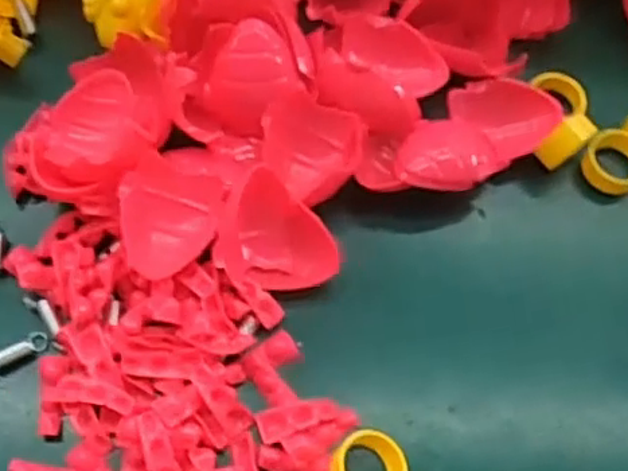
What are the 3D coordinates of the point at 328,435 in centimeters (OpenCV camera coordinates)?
(0.5, 7.2, 29.0)

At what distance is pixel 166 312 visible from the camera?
293 millimetres

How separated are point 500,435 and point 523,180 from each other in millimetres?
117

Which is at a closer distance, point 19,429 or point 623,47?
point 19,429

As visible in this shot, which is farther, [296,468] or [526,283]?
[526,283]

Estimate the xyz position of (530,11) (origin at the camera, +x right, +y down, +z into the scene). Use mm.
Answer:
(97, -101, 367)

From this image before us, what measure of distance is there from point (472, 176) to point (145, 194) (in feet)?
0.421

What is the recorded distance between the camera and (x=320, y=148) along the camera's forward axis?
32.4 cm

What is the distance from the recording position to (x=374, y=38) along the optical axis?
1.123ft

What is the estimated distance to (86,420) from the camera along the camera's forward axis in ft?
0.927

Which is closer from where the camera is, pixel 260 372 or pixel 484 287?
pixel 260 372

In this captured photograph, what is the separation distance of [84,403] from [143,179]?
8.4 cm

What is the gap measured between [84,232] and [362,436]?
133 millimetres

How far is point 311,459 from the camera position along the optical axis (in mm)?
284

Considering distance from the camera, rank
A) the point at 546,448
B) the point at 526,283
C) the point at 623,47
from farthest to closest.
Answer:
1. the point at 623,47
2. the point at 526,283
3. the point at 546,448

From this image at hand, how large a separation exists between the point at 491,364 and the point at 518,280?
0.041m

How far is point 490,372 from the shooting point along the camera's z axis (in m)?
0.315

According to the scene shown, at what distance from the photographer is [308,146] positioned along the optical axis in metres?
0.322

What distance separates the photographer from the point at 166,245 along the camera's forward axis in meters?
0.299

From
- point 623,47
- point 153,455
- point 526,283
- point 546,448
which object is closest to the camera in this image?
point 153,455

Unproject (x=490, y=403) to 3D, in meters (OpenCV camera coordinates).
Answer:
(0.067, 0.063, 0.308)

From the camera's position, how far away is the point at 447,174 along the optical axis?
317 mm

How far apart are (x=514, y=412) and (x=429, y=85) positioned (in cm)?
13.9
